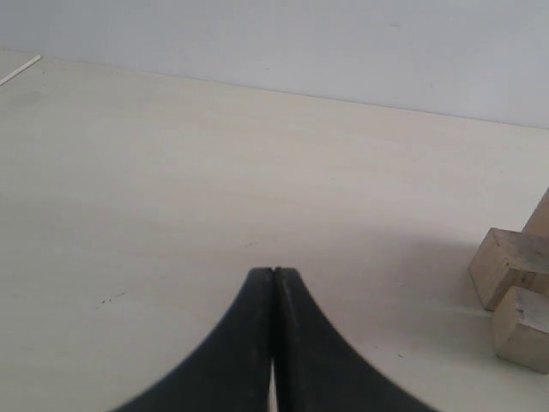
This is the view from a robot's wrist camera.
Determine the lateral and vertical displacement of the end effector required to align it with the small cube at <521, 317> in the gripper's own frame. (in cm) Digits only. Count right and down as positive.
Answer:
17.2, 11.8
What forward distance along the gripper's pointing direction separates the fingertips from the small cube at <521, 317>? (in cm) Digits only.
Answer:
14.7
